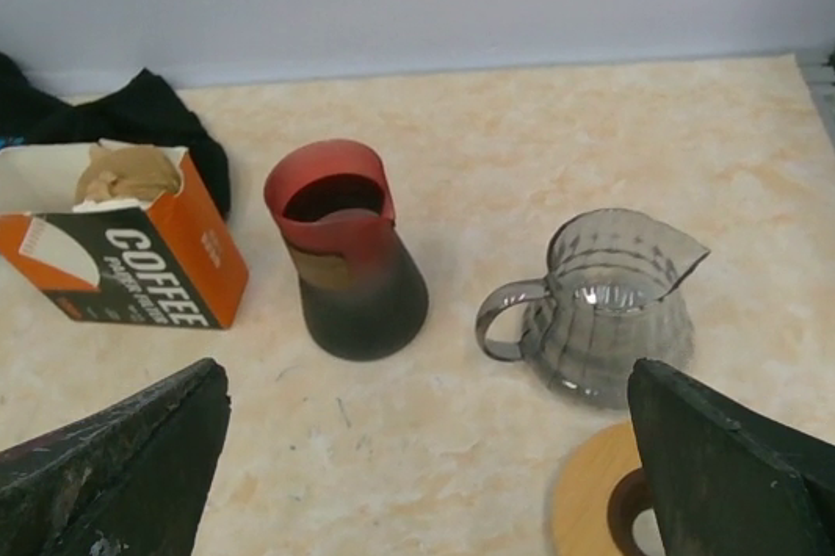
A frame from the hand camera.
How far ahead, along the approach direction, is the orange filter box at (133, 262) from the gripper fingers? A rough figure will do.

212 millimeters

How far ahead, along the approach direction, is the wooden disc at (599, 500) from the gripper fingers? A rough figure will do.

65 millimeters

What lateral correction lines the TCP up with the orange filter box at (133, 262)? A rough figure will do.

202 millimeters left

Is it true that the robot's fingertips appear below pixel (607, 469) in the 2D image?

no

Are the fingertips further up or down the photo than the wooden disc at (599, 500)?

up

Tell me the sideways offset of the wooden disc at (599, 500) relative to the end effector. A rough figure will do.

86 millimeters right

